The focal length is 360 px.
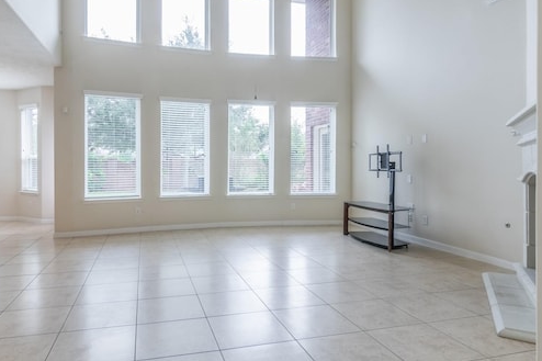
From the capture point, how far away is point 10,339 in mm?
2506

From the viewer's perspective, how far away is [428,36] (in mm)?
5705

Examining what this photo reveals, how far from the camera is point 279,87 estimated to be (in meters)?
7.41

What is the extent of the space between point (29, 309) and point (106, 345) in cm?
111

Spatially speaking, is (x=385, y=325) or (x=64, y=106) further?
(x=64, y=106)

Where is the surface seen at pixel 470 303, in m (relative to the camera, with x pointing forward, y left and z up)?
(3.51, -1.82, -1.13)

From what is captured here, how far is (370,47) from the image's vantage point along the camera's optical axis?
7114 mm

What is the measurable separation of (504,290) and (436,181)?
218 cm

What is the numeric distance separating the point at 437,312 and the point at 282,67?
218 inches

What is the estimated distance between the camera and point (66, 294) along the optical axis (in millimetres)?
3425

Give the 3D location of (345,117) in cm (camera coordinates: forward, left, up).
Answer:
(774, -154, 132)

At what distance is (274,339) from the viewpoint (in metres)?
2.65

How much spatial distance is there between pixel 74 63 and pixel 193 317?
5.11m

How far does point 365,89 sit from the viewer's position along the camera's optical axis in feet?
23.9

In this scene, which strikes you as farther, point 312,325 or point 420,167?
point 420,167

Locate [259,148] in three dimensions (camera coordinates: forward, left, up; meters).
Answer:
(7.43, 0.25, 0.66)

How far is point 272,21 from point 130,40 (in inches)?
113

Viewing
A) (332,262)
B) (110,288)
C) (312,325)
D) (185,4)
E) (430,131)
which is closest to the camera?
(312,325)

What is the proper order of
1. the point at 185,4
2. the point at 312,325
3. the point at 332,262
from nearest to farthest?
the point at 312,325
the point at 332,262
the point at 185,4

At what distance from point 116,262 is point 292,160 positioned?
414 centimetres

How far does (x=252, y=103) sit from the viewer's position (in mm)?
7274

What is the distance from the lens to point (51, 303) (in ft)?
10.5

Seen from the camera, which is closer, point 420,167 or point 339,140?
point 420,167
